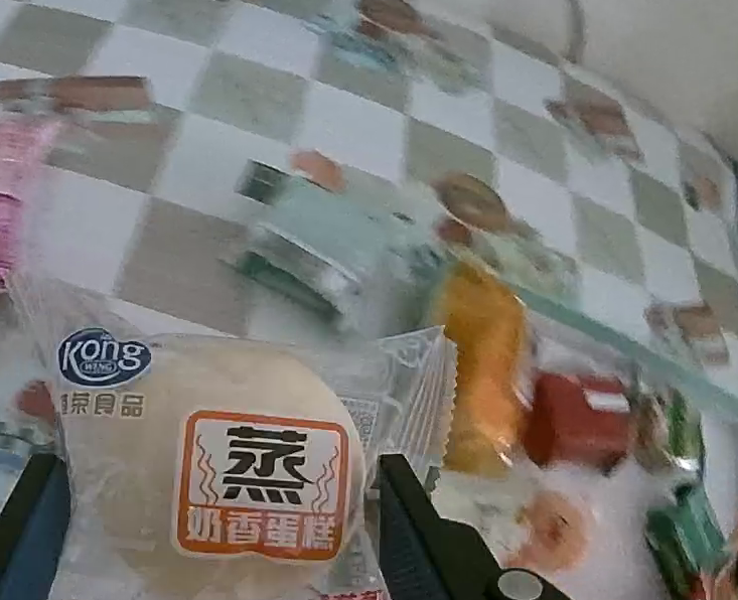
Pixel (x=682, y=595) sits 315 mm from the camera.
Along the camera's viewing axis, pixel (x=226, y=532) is 98 mm out.
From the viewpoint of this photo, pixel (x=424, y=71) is 429 mm away.
